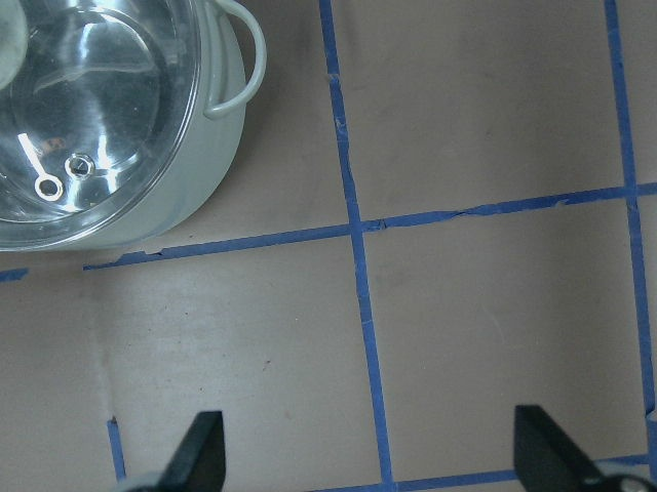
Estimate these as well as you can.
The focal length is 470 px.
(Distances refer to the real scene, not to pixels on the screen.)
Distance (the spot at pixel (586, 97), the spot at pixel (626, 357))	230mm
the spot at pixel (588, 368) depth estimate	420mm
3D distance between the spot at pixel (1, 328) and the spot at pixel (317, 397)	301mm
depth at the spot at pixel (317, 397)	431mm
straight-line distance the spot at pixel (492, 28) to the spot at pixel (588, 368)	309mm
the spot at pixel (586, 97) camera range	404mm
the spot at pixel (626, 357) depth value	418mm
